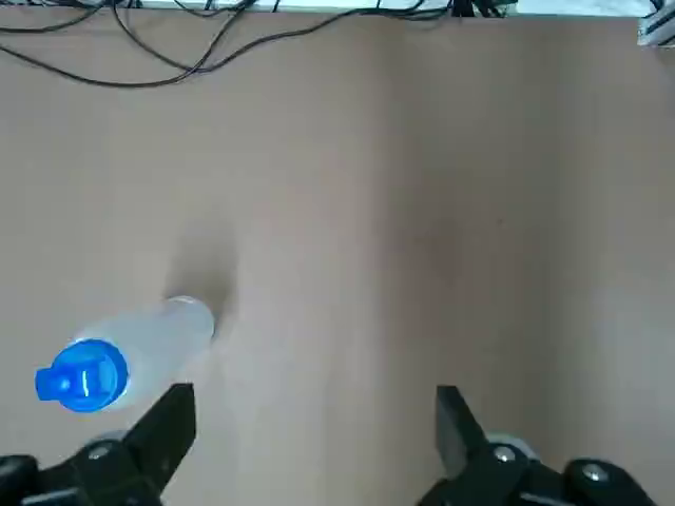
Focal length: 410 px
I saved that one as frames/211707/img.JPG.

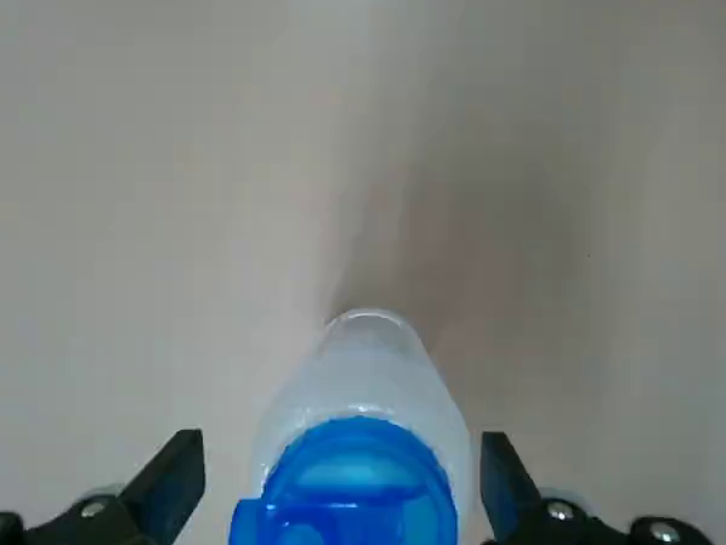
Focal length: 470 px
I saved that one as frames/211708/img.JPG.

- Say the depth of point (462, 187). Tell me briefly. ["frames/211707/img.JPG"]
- Looking through the camera, point (462, 187) is about 60.3 cm away.
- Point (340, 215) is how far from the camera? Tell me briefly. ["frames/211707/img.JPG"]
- The picture puts point (340, 215) at a depth of 59.9 cm.
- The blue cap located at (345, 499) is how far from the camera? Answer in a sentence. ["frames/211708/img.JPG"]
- The camera's distance to the blue cap located at (345, 499) comes out to 13.1 cm.
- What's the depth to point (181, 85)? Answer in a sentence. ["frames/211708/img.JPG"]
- The estimated depth of point (181, 85) from the camera is 37.8 cm.
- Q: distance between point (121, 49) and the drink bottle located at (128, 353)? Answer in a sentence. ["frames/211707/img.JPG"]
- The drink bottle located at (128, 353) lies at a distance from point (121, 49) of about 46.2 cm.
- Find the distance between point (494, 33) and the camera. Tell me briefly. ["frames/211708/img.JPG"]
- The z-distance from the camera to point (494, 33) is 37.5 cm.
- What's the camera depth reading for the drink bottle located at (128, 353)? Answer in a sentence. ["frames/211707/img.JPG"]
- The picture puts the drink bottle located at (128, 353) at a depth of 37.7 cm.
